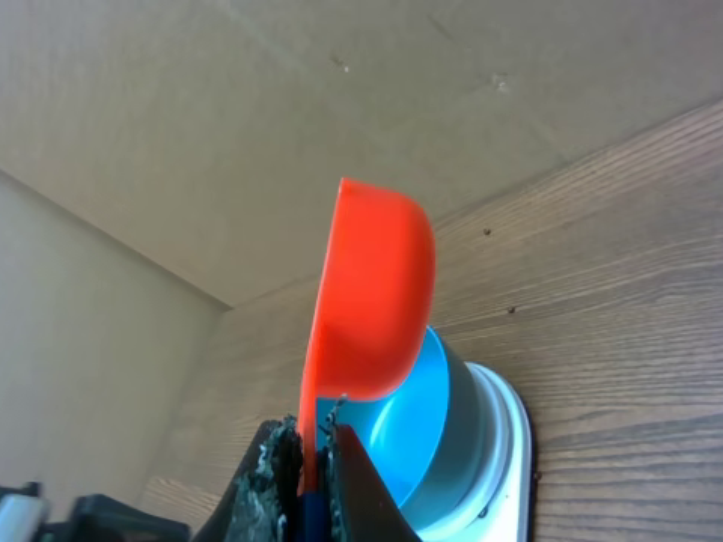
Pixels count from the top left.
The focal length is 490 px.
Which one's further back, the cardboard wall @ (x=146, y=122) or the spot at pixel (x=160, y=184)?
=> The spot at pixel (x=160, y=184)
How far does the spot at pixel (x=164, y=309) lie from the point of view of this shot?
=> Around 38.6 in
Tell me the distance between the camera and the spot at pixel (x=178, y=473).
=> Around 32.6 in
